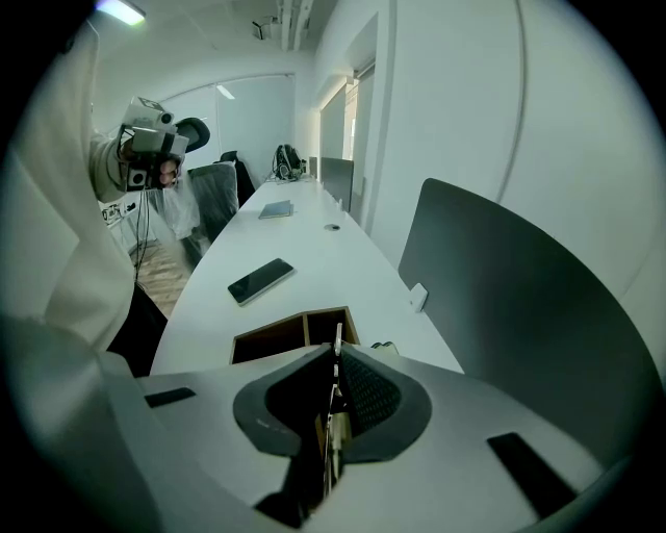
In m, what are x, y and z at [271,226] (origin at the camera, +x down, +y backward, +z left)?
(-0.172, -0.633, 0.273)

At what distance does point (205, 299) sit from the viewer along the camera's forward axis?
32.0 cm

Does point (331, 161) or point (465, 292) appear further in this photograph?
point (331, 161)

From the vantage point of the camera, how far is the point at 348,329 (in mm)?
181

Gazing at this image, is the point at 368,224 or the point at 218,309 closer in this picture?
the point at 218,309

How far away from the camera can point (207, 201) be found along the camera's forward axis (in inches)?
24.51

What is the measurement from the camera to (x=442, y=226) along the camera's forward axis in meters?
0.232

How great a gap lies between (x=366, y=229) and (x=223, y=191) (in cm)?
74.8

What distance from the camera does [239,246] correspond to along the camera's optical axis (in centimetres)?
50.7

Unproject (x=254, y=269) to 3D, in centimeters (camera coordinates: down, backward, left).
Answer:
(0.7, -41.4, 22.7)

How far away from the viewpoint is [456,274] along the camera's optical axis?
21.9 centimetres

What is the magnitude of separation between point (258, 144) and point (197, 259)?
220.8 cm

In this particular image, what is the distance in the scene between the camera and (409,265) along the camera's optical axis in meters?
0.338

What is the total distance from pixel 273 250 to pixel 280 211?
14.07 inches

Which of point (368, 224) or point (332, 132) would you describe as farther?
point (332, 132)

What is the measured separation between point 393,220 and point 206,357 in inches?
26.00

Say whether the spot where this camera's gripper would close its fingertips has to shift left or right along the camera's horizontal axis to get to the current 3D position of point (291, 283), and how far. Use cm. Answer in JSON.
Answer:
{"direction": "left", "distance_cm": 9.9}

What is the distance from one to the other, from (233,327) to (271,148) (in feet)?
8.975

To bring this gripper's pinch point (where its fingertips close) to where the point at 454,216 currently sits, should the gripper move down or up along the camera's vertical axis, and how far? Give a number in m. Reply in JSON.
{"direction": "up", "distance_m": 0.133}

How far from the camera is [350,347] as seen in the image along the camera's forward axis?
103 millimetres

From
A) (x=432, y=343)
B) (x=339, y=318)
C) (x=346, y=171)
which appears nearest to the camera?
(x=339, y=318)

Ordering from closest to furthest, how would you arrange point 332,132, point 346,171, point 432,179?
point 432,179, point 346,171, point 332,132

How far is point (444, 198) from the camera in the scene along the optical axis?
21.6cm

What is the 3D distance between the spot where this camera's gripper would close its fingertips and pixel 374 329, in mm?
212

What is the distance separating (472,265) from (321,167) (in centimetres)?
134.3

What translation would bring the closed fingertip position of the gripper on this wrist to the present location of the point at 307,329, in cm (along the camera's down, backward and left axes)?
(1.5, -5.6, 2.3)

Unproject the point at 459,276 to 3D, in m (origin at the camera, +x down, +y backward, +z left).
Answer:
(0.016, -0.213, -0.199)
